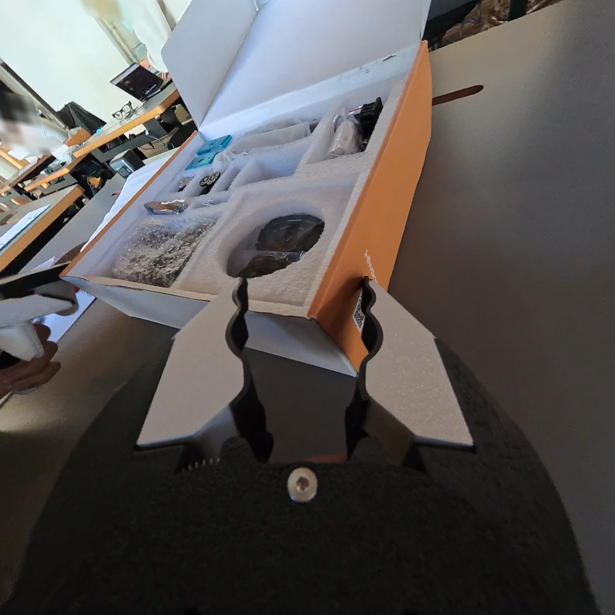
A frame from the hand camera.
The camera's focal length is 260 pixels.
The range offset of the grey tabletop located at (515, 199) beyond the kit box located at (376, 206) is 1.6 inches.
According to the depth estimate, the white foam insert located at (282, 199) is 8.7 inches from the camera.
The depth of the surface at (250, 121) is 13.4 inches.
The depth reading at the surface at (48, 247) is 28.6 inches.
